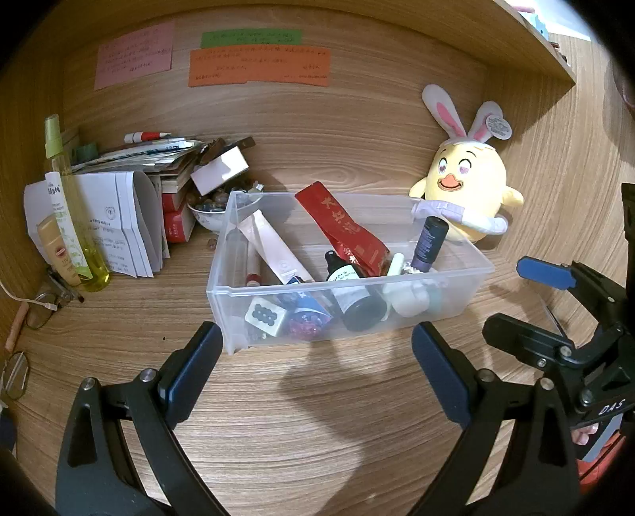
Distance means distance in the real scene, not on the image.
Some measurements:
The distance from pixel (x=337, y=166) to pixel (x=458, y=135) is 9.2 inches.
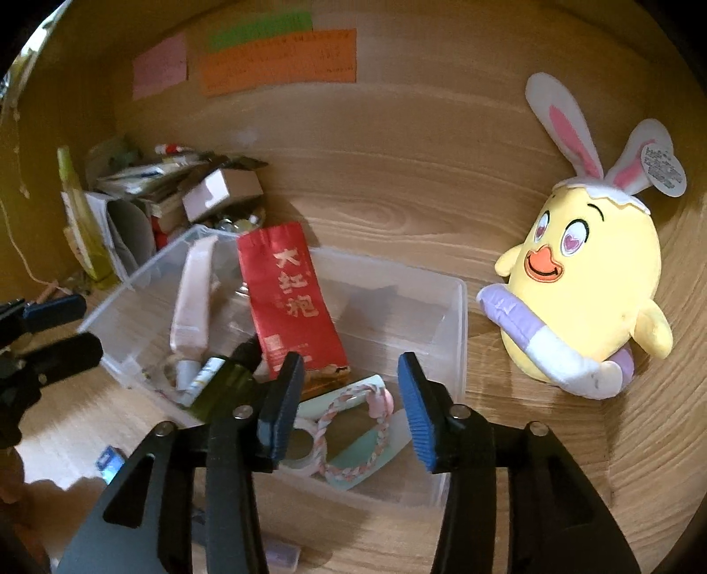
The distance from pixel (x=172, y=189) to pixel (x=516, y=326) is 14.6 inches.
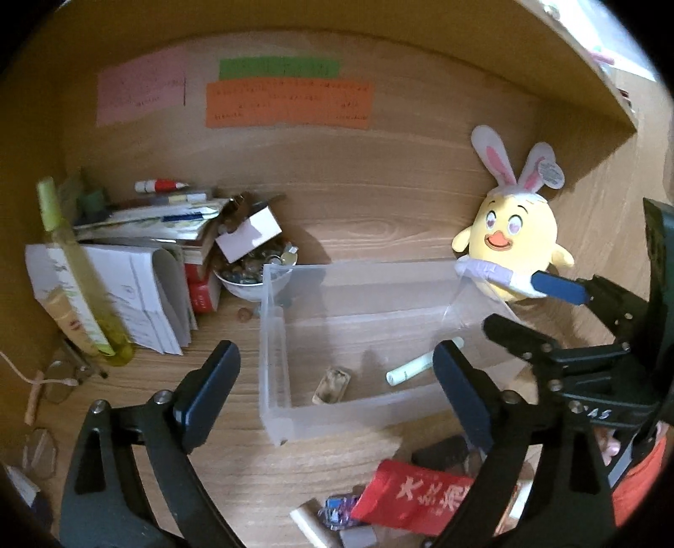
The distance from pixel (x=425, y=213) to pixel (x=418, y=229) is 1.2 inches.
